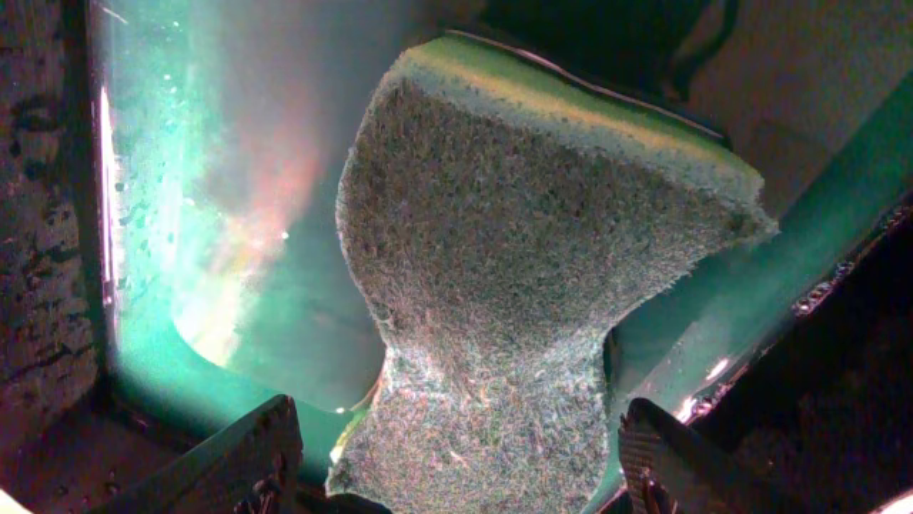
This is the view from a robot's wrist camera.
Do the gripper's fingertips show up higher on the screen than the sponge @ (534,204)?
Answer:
No.
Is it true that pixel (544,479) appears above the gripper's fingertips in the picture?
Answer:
No.
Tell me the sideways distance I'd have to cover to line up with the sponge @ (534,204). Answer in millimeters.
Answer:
12 mm right.
